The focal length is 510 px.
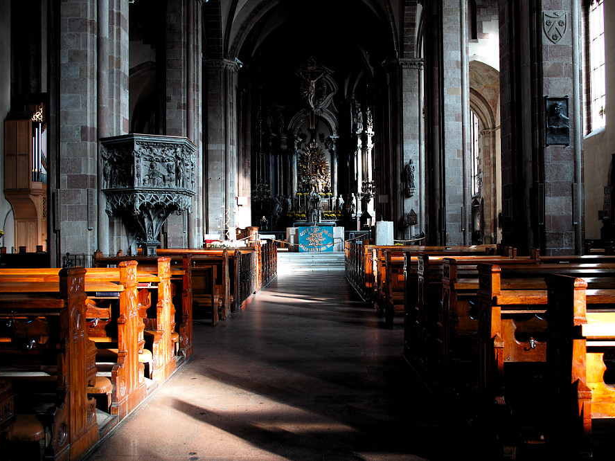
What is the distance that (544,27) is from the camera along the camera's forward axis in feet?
24.6

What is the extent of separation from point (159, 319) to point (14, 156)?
1345cm

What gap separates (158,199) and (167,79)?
580 centimetres

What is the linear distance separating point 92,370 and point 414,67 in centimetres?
1797

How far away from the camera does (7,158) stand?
15.3 m

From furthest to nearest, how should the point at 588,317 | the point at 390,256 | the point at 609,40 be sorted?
the point at 609,40
the point at 390,256
the point at 588,317

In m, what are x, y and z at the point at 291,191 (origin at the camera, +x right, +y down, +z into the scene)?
(-1.05, -2.52, 32.66)

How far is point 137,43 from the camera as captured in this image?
71.3ft

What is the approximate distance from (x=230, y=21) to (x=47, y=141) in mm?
14220

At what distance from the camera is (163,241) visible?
40.5 feet

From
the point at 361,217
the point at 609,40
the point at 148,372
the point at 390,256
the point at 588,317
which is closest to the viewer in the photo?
the point at 588,317

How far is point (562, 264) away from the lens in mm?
4466

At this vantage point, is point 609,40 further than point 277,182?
No

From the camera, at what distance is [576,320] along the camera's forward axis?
6.69ft

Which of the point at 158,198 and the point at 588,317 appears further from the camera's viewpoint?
the point at 158,198

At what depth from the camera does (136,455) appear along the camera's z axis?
9.45ft

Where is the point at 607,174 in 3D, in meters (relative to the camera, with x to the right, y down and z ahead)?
(8.62, -1.62, 14.59)

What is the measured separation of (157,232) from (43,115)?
1048 centimetres

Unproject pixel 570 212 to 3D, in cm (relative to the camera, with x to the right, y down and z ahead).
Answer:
(385, -27, 743)

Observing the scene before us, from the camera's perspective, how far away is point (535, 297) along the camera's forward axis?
9.45 feet

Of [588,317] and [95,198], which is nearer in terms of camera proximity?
[588,317]

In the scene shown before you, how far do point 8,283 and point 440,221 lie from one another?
10.7 meters

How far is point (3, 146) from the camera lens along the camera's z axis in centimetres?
1534
